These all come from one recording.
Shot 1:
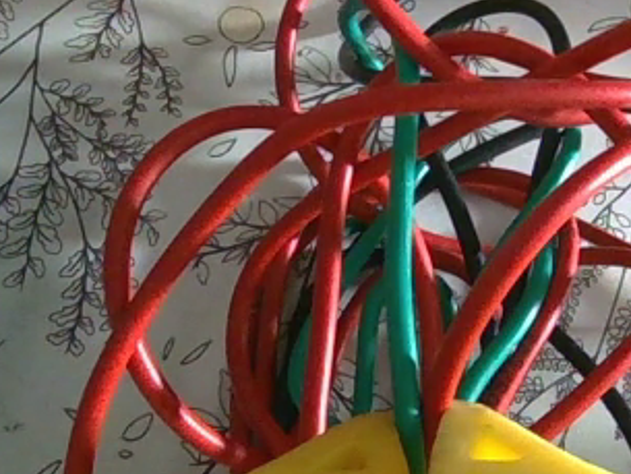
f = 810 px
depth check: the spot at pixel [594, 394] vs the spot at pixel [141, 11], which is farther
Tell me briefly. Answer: I think the spot at pixel [141, 11].
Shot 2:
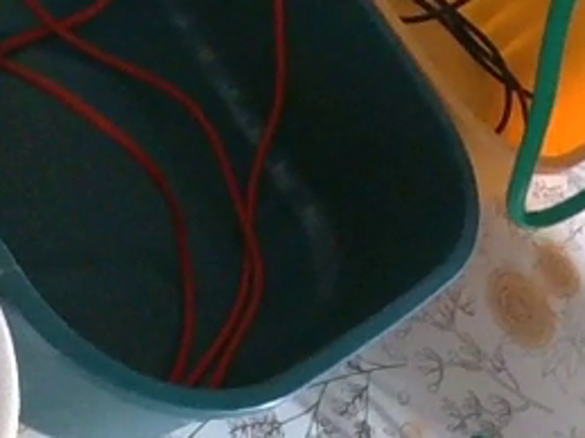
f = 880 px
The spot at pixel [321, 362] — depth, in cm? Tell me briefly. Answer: About 20.5 cm.
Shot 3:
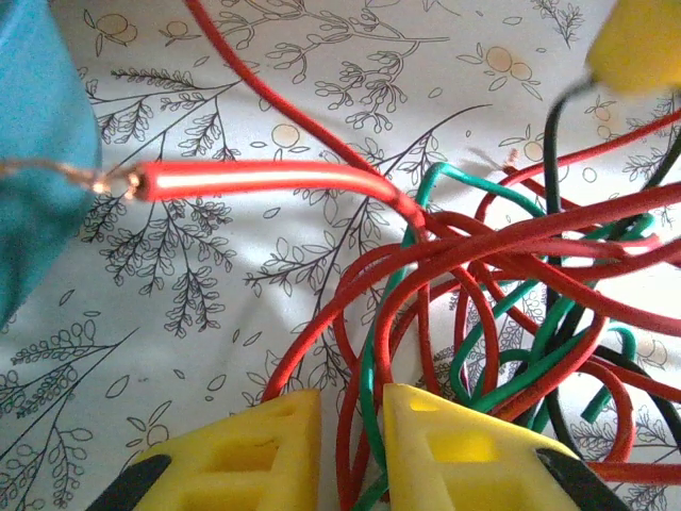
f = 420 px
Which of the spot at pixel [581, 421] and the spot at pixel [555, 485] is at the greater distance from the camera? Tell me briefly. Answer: The spot at pixel [581, 421], by depth.
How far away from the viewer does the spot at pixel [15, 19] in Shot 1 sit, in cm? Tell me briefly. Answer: Looks like 15.4 cm.
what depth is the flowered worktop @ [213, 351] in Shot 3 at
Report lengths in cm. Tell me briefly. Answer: Depth: 10.8 cm.
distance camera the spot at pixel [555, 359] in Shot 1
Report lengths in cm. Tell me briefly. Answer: Roughly 14.1 cm.
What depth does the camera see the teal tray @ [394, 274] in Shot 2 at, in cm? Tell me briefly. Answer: 27.5 cm, roughly.
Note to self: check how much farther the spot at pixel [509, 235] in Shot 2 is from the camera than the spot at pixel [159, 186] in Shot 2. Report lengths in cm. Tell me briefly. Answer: Close to 10.2 cm.
